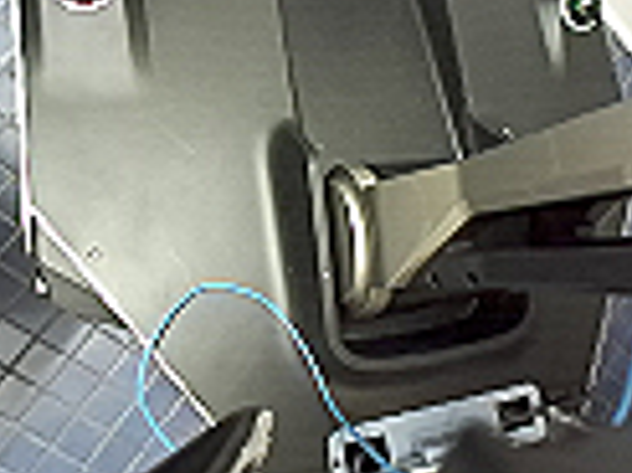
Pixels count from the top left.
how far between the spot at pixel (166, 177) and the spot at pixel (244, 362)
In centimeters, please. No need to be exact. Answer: Just about 16 centimeters.
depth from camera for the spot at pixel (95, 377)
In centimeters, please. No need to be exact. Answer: 64 centimeters, roughly.
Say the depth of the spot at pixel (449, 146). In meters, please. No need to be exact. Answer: Its depth is about 0.50 meters.
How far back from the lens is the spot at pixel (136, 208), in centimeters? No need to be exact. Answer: It's about 37 centimeters away.
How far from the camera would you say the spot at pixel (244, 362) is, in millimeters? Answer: Estimated at 370 millimeters.
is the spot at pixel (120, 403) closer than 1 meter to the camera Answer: Yes.
